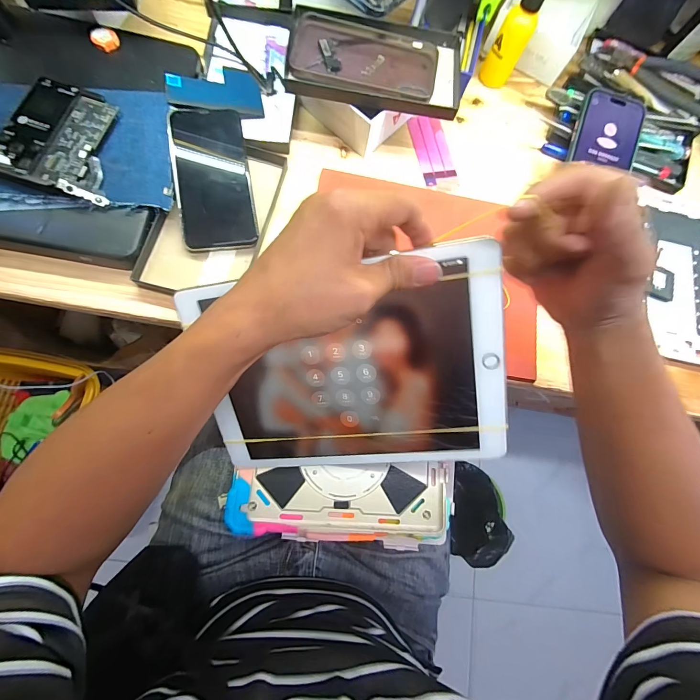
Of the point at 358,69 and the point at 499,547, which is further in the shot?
the point at 499,547

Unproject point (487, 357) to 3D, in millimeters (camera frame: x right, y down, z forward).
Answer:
(98, 6, 242)

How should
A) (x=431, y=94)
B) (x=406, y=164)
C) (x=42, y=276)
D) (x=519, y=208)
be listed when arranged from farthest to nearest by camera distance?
(x=406, y=164) → (x=431, y=94) → (x=42, y=276) → (x=519, y=208)

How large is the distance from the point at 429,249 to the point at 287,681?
320 millimetres

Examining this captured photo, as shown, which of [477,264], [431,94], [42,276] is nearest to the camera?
[477,264]

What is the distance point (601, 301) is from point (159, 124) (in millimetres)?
409

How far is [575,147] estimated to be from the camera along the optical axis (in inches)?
15.22

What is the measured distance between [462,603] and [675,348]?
89.4cm

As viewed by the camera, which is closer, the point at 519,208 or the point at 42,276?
the point at 519,208

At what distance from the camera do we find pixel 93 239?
12.06 inches

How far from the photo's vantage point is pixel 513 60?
39.2 centimetres

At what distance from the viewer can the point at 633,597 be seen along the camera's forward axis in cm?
28.0

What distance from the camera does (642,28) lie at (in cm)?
44.9

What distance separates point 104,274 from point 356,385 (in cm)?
25.8

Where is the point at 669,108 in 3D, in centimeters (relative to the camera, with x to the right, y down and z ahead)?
(40.2, -30.5, 42.9)

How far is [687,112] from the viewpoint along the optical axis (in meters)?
0.433

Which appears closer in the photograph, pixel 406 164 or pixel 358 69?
pixel 358 69

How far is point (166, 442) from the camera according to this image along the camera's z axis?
212 mm

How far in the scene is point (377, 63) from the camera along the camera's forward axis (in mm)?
346

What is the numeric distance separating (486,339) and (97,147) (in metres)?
0.380

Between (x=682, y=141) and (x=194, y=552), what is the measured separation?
0.754 metres

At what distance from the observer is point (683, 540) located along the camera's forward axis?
246 mm

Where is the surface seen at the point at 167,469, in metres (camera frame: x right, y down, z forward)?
(-0.127, 0.083, 0.236)
